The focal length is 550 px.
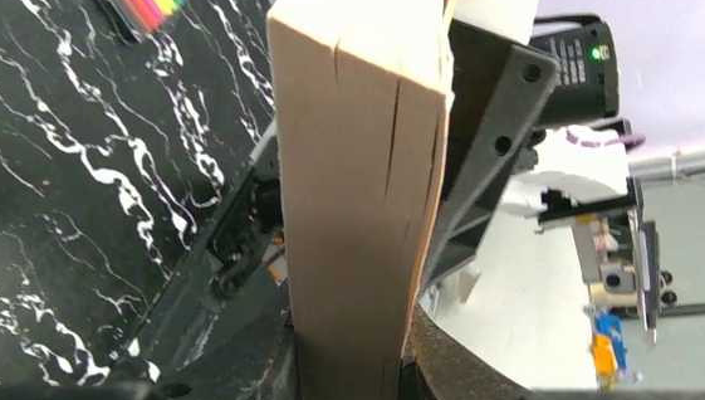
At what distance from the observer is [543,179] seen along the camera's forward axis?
516 millimetres

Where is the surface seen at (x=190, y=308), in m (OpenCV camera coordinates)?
(-0.152, 0.102, 0.507)

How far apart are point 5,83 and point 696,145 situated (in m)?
0.824

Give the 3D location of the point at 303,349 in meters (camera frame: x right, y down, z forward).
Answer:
(-0.010, 0.029, 0.107)

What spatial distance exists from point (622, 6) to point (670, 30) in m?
0.070

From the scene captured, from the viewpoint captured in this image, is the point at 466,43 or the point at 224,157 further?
the point at 224,157

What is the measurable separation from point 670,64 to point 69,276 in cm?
73.1

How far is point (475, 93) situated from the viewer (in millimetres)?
232

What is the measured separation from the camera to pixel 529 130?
0.766 ft

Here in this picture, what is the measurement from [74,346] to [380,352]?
367 millimetres

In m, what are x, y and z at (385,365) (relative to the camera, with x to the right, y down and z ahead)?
(0.006, 0.032, 0.105)

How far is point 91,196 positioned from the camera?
428 millimetres

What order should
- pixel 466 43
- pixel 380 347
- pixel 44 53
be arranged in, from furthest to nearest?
pixel 44 53 > pixel 466 43 > pixel 380 347

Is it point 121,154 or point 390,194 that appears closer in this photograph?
point 390,194

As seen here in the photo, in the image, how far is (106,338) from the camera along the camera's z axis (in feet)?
1.374

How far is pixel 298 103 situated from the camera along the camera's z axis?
7.7cm

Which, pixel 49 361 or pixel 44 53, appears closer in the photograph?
pixel 49 361

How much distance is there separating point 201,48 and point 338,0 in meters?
0.547

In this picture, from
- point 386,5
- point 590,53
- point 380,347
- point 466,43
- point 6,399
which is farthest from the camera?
point 590,53

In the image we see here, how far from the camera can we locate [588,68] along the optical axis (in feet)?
0.982

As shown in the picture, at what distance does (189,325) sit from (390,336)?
0.438 m

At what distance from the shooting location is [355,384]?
0.360 ft

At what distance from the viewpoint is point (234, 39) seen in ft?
2.097
